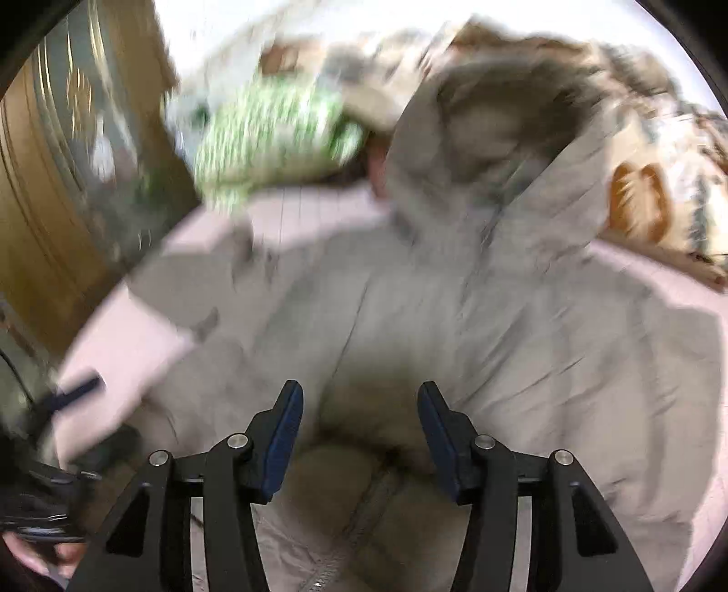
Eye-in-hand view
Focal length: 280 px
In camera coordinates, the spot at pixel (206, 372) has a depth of 22 cm.
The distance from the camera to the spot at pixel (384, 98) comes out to 32 cm.
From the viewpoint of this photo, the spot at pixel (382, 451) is 16 cm away.
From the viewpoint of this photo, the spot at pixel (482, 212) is 32 cm away.
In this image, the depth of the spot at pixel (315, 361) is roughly 22 cm.
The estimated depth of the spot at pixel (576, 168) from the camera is 20 cm.
